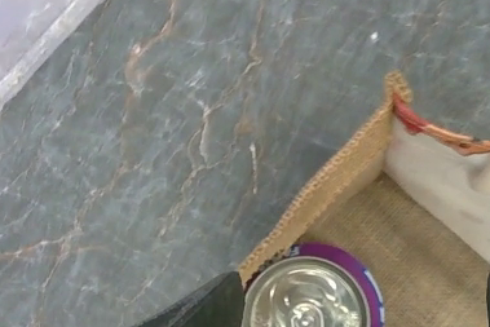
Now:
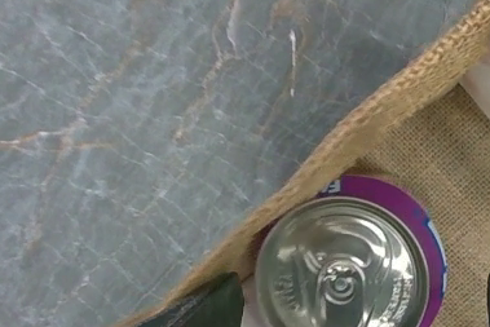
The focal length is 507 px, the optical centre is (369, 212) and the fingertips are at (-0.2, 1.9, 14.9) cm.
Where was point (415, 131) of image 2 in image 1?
[356, 212]
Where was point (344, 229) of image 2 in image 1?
[304, 280]
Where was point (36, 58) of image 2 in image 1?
[39, 181]
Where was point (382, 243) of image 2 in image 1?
[333, 288]
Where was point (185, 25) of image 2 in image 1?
[165, 145]
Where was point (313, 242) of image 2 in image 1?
[282, 292]
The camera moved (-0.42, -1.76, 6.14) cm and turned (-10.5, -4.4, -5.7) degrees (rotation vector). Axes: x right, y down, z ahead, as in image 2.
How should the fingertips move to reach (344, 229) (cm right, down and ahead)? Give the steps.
Same point in image 1: (304, 280)
Lens distortion: small
Without the rotation = (304, 280) rotated by (10.5, 4.4, 5.7) degrees = (342, 182)
Parallax in y = 182 - 229 = -47 px
Pixels from centre = 182 - 212 = -30 px
Depth = (focal length * move down - pixels from centre * move ahead) / parallax = (507 * (-1.76) - (-30) * 6.14) / (-47) = (-892.32 - (-184.2)) / (-47) = -708.12 / (-47) = 15.1 cm
Right of the camera = (x - centre x) * depth / focal length = (344 - 369) * 15.1 / 507 = -0.7 cm
Down from the camera = (y - centre y) * depth / focal length = (229 - 212) * 15.1 / 507 = 0.5 cm
Offset = (right, down, depth) - fingertips = (-0.7, 0.5, 15.1) - (-0.2, 1.9, 14.9) = (-0.5, -1.4, 0.2) cm
If I closed now, would that point be between the fingertips? maybe
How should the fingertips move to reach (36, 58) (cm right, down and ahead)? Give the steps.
Same point in image 1: (39, 181)
Lens distortion: small
Without the rotation = (39, 181) rotated by (10.5, 4.4, 5.7) degrees = (91, 59)
Parallax in x = 91 - 36 = 55 px
Pixels from centre = 91 - 369 = -278 px
Depth = (focal length * move right - pixels from centre * move ahead) / parallax = (507 * (-0.42) - (-278) * 6.14) / 55 = (-212.94 - (-1706.92)) / 55 = 1493.98 / 55 = 27.2 cm
Right of the camera ~ -18.1 cm
Down from the camera ~ -8.4 cm
Offset = (right, down, depth) - fingertips = (-18.1, -8.4, 27.2) - (-0.2, 1.9, 14.9) = (-17.9, -10.3, 12.3) cm
If I closed now, would that point be between the fingertips? no
